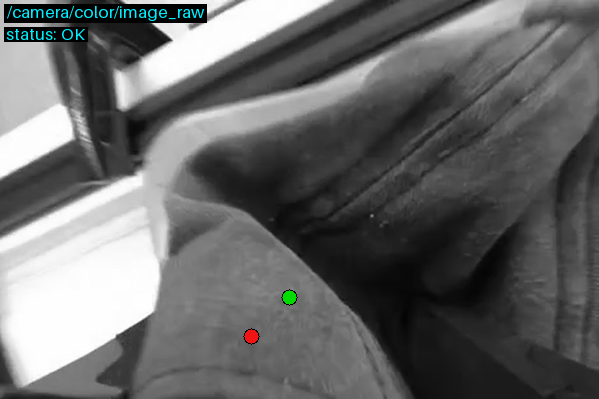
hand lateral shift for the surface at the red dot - Left by 1.5 cm
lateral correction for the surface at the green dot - Left by 0.8 cm
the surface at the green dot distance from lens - 7.4 cm
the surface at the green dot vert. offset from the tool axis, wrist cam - Up by 2.0 cm
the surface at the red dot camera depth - 6.7 cm
